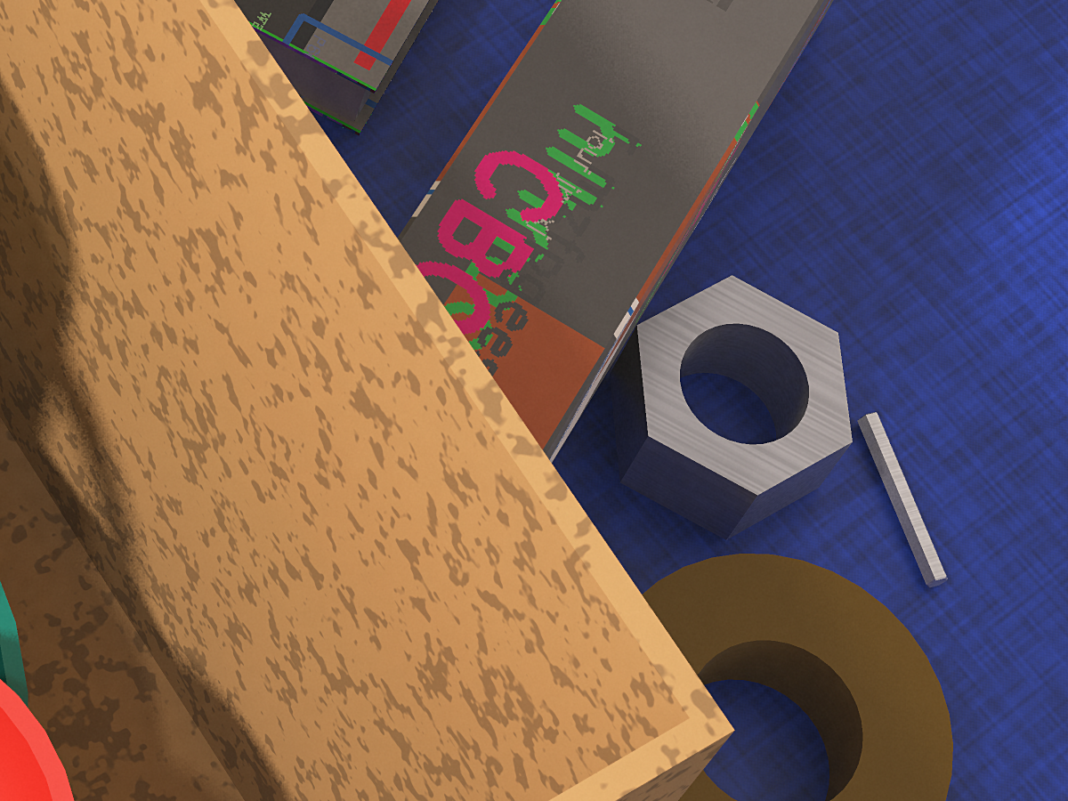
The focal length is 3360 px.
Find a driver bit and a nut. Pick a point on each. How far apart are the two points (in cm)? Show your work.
Driver bit: at (902, 499), depth ≈ 62.5 cm
Nut: at (748, 355), depth ≈ 62.4 cm
Offset in the image plane ≈ 3.9 cm
Depth offset = 62.5 - 62.4 = 0.1 cm
Straight-line distance = √(offset in the image plane² + depth offset²) = √(3.9² + 0.1²) = 3.9 cm
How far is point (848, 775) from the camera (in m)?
0.587
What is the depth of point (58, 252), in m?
0.529
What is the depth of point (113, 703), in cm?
57.3
